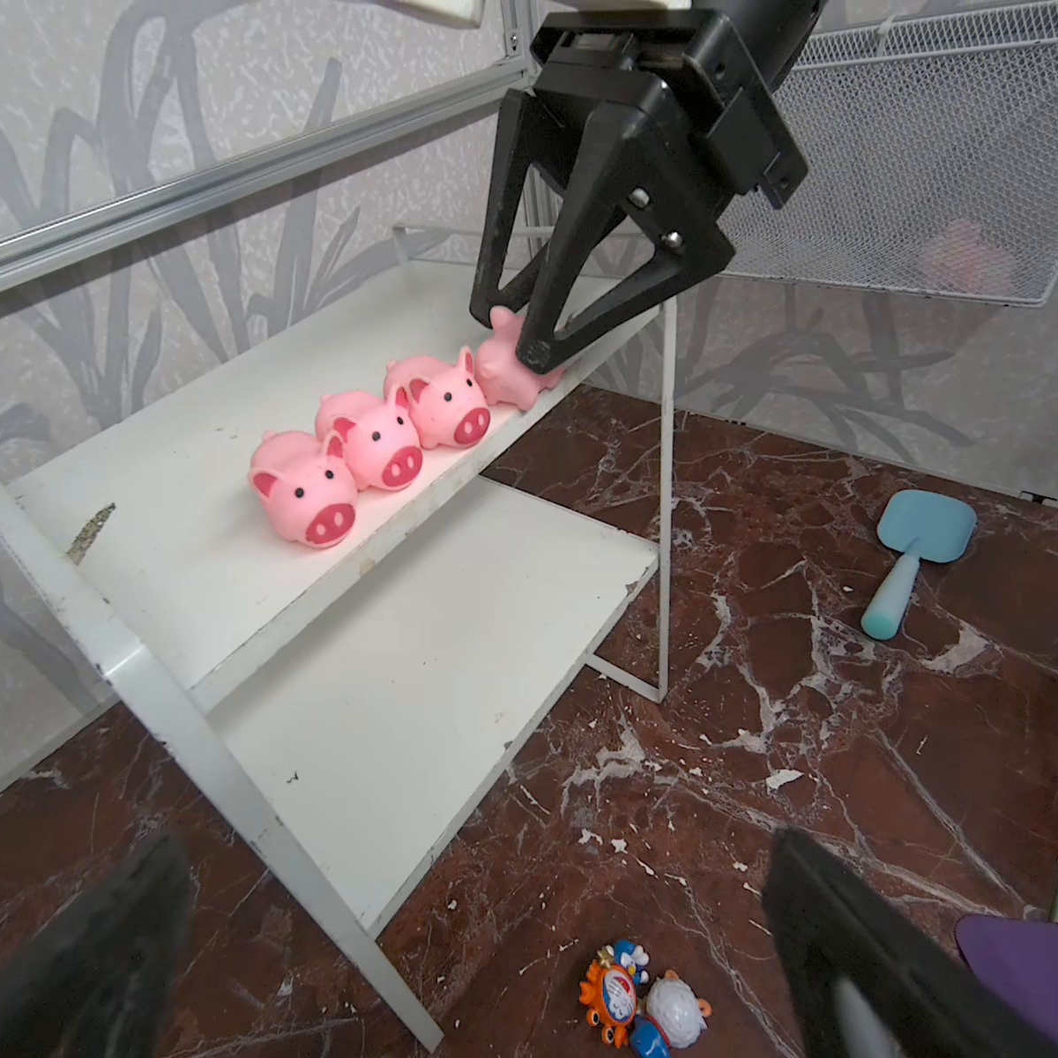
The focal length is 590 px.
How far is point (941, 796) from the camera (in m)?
0.42
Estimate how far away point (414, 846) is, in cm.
29.8
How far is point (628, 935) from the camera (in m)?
0.40
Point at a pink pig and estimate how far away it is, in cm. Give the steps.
Pixel: (301, 479)
Edges: (302, 432), (302, 542)
Apparent size = 542 - 432 = 110 px
Physical size ≈ 3.7 cm
Distance = focal length × physical size / apparent size = 590 × 3.7 / 110 = 19.8 cm
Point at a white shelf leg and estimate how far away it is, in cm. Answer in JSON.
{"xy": [137, 674], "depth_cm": 15.1}
